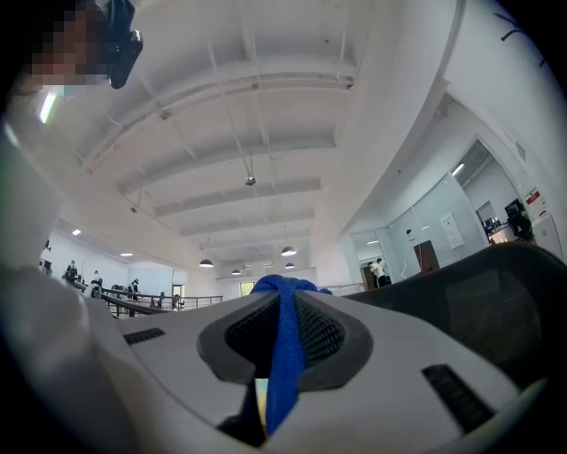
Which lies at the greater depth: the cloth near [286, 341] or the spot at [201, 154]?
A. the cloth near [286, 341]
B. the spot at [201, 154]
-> B. the spot at [201, 154]
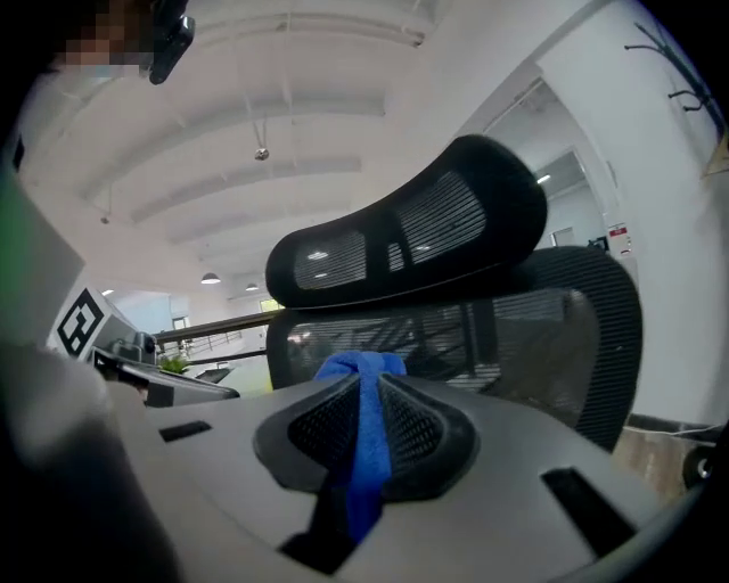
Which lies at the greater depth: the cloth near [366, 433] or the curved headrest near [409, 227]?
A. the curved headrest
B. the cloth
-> A. the curved headrest
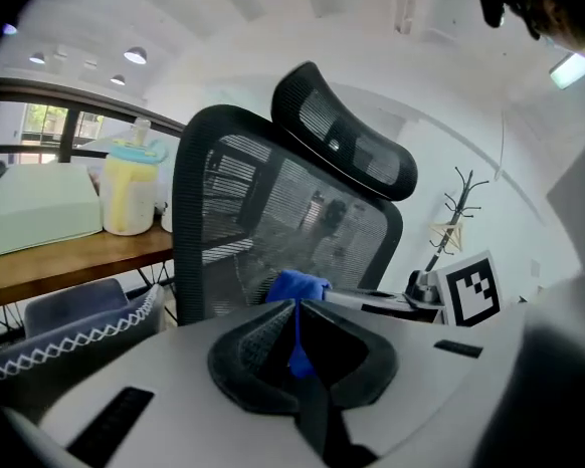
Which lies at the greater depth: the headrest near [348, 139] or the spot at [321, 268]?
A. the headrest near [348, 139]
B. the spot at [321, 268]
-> B. the spot at [321, 268]
